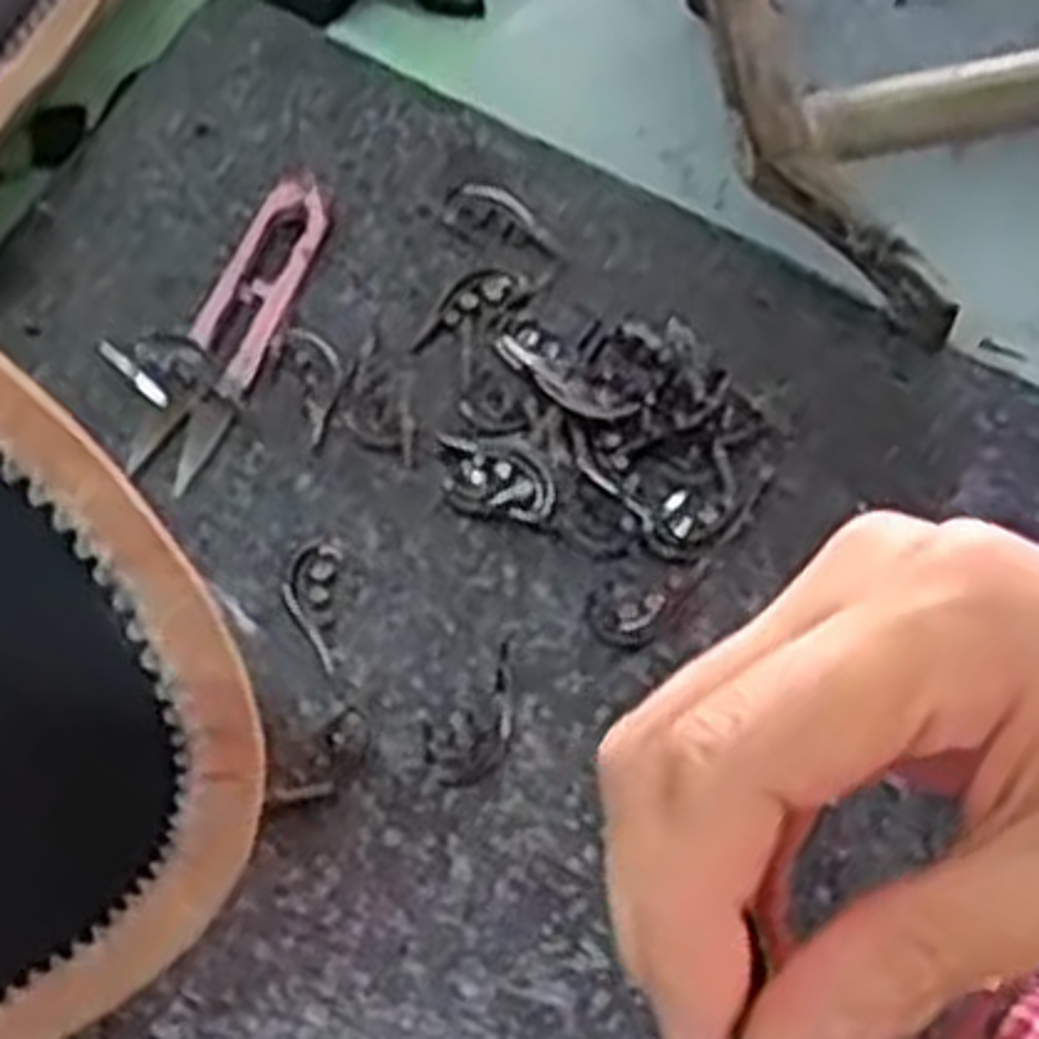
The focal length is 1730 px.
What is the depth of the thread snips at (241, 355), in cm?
49.5
